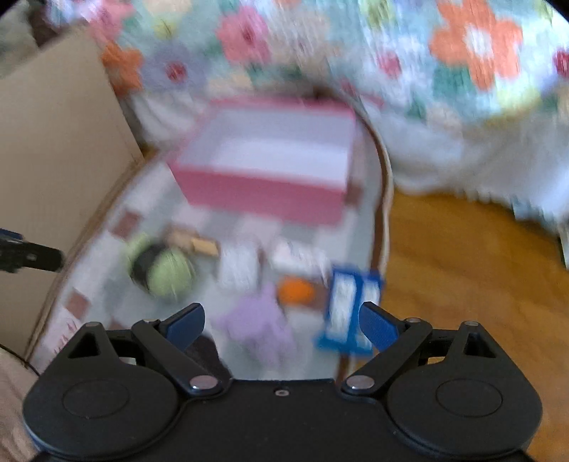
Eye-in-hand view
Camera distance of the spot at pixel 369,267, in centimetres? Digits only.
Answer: 37.6
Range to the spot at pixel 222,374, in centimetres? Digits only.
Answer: 30.1
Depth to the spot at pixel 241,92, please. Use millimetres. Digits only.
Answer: 507
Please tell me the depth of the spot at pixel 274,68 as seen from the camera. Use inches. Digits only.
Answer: 17.7
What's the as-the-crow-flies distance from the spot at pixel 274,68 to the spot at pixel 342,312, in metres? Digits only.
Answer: 0.470
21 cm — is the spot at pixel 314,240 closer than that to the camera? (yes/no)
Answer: no
